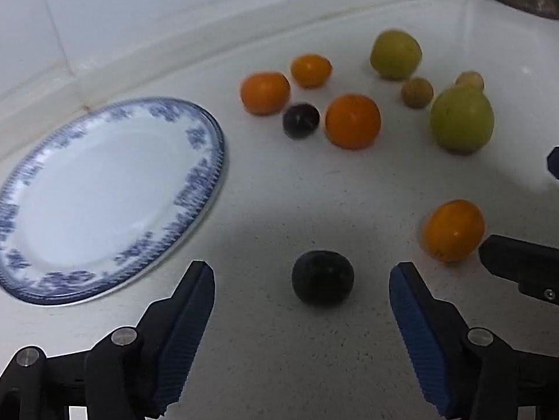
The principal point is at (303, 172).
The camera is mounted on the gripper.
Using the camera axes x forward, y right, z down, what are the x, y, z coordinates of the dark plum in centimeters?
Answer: [16.2, 1.0, 4.8]
